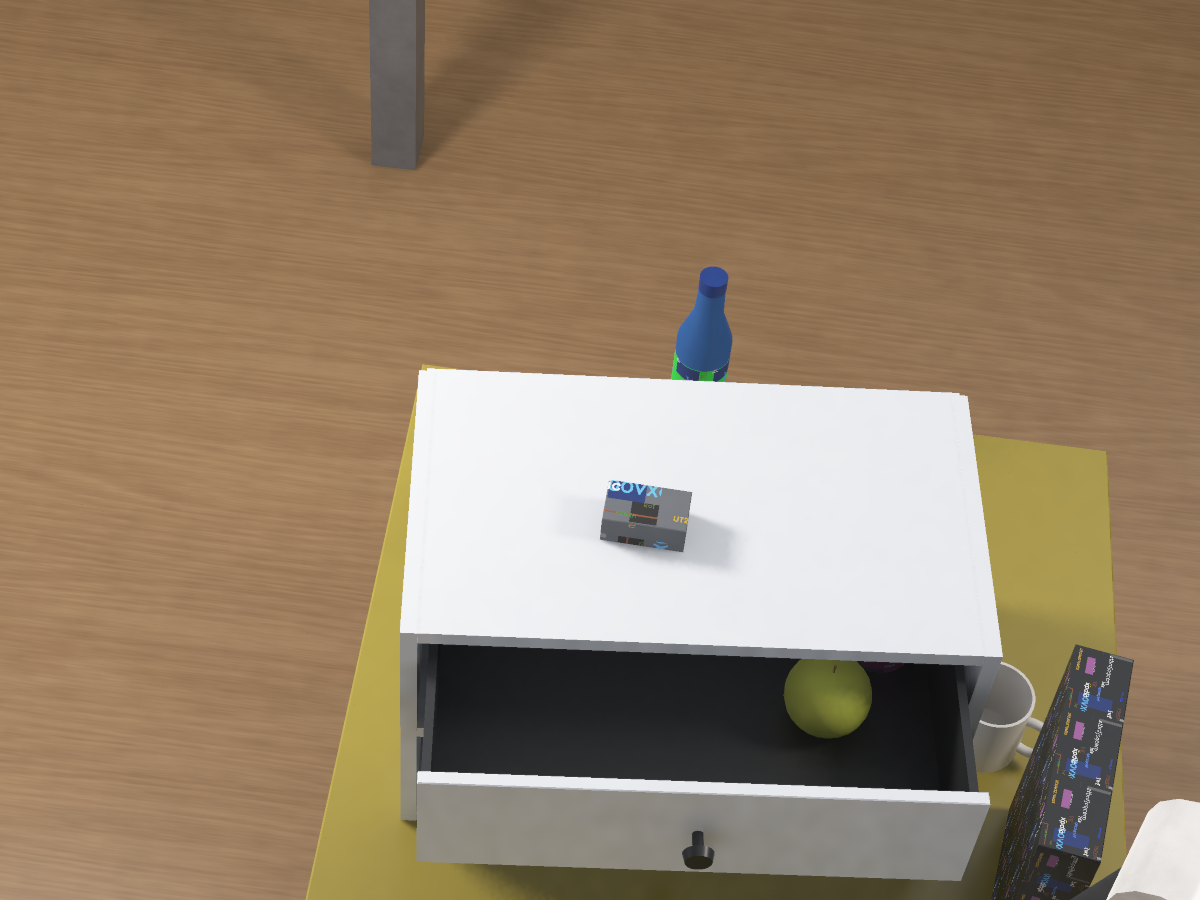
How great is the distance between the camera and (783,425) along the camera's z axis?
209.4cm

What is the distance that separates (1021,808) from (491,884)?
0.505 m

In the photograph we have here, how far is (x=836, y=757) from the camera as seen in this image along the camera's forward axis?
6.684 feet

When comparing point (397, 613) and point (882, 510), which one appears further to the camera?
point (397, 613)

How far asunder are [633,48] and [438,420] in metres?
1.935

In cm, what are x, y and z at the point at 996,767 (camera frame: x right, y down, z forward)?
(39.8, 31.8, 223.2)

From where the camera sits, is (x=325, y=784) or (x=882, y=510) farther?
(x=325, y=784)

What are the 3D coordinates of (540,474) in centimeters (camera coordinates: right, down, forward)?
(-5.4, 2.2, 203.7)

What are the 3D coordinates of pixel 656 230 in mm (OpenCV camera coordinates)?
(91, -354, 3590)

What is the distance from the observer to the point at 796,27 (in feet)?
12.922

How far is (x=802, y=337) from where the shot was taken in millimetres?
3460

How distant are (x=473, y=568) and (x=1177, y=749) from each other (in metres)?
1.415

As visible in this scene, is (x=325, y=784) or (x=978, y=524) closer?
(x=978, y=524)

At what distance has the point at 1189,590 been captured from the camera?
3.194 m

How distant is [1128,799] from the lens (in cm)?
296.2

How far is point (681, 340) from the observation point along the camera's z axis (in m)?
2.391

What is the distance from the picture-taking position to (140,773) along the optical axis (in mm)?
2888

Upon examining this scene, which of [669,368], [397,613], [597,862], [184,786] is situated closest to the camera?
[597,862]

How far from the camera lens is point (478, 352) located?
11.140 feet

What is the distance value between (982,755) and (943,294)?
4.750 ft

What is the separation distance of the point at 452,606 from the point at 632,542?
6.86 inches

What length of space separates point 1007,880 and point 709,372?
0.654 m

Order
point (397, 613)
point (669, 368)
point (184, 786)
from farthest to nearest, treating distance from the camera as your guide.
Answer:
1. point (669, 368)
2. point (184, 786)
3. point (397, 613)
